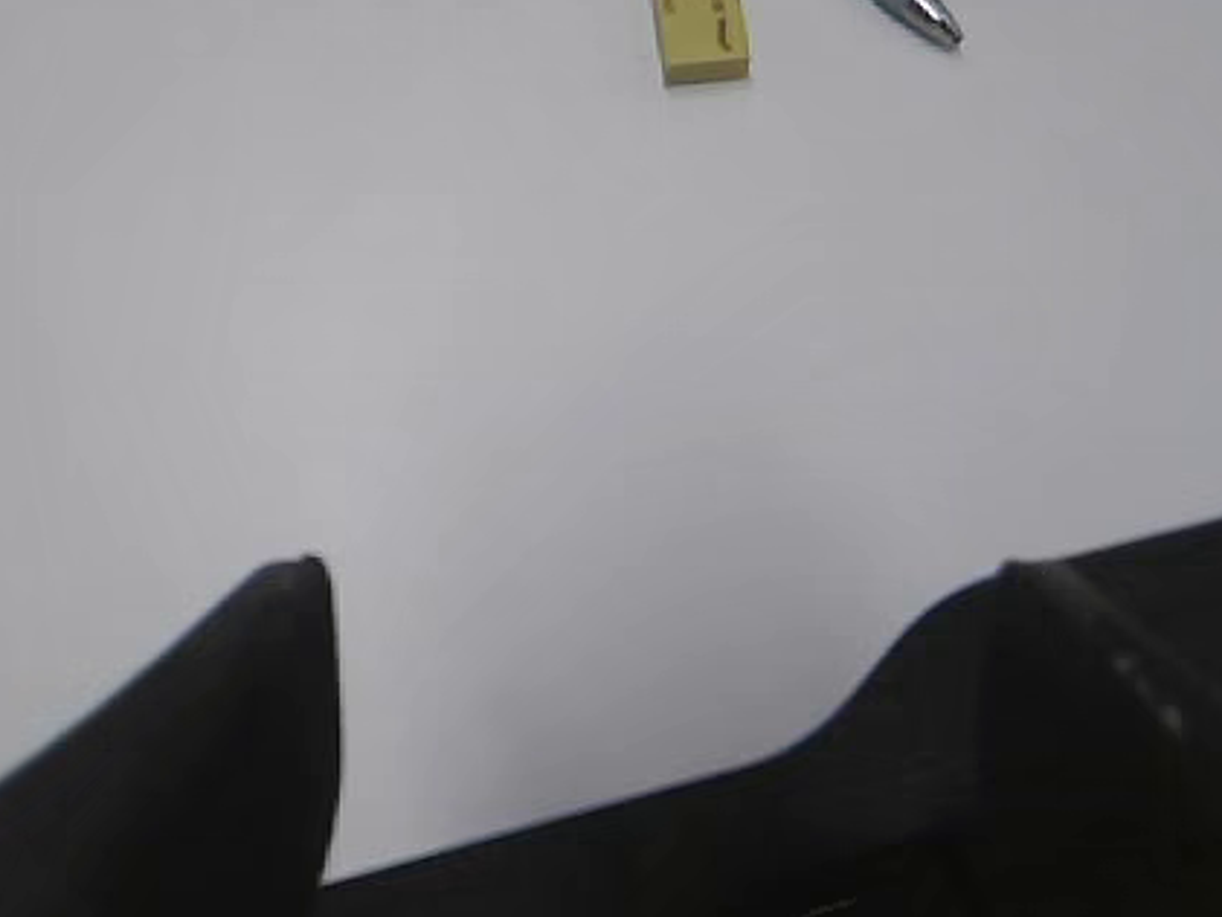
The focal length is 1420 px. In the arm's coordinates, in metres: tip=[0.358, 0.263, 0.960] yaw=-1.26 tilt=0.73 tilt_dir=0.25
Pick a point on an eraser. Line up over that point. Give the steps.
Eraser: pixel (698, 18)
Where the gripper would land: (588, 756)
Offset right in the image ≈ 0.023 m
Offset up in the image ≈ 0.172 m
Image right, in the arm's axes = (cos(yaw), sin(yaw)) = (cos(-1.26), sin(-1.26)) = (0.306, -0.952)
Image up, in the arm's axes = (-sin(yaw), cos(yaw)) = (0.952, 0.306)
Move = offset right × image right + offset up × image up = 0.023 × (0.306, -0.952) + 0.172 × (0.952, 0.306) = (0.171, 0.031) m
Goal = tip + move = (0.358, 0.263) + (0.171, 0.031) = (0.529, 0.294) m
Length of the move = √(0.171² + 0.031²) = 0.174 m
Lined up to begin with (within 0.02 m)? 0.174 ≥ 0.02, so no
